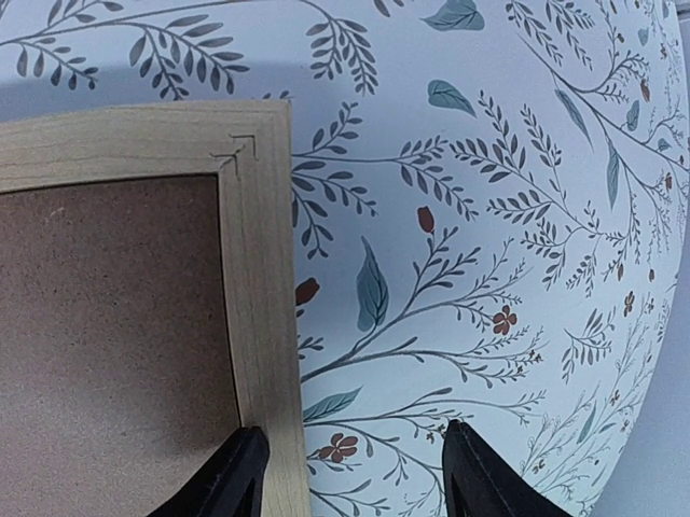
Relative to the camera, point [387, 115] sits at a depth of 0.120 meters.
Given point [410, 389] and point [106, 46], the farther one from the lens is point [410, 389].
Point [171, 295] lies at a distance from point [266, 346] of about 0.028 meters.
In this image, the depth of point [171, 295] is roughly 0.086 meters.
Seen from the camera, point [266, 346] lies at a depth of 0.091 meters.
